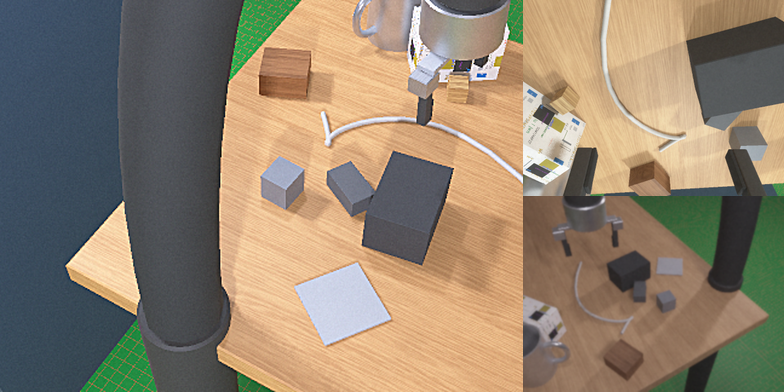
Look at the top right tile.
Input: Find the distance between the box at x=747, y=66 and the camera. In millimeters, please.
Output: 179
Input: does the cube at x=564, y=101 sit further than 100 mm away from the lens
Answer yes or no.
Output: yes
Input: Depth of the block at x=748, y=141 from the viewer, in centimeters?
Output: 28.0
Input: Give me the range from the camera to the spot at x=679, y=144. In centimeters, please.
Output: 32.5
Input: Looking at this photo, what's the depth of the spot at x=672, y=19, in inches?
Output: 8.3
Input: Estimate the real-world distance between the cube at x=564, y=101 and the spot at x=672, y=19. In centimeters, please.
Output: 15.5
